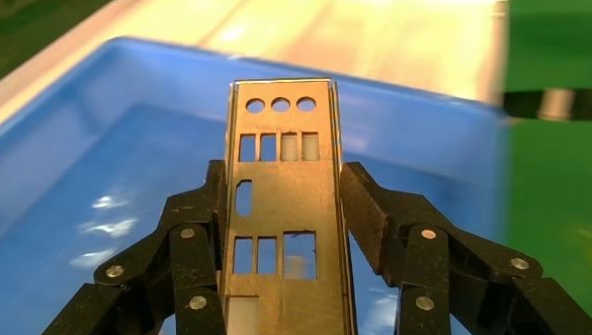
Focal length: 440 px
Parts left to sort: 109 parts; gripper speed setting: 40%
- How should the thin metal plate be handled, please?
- Grip its side edges gently, without bending it.
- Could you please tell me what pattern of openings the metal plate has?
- It has a row of three round holes near the top and several rectangular cut-outs below.
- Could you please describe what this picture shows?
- A black two-fingered gripper holds a flat metal plate with cut-out holes above a blue bin, with a pale wooden-looking surface and a green area blurred in the background.
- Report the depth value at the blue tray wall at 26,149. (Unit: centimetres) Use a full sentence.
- Seen from the camera, the blue tray wall at 26,149 lies at a depth of 35.2cm.
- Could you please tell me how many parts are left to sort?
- There are 109 parts left to sort.
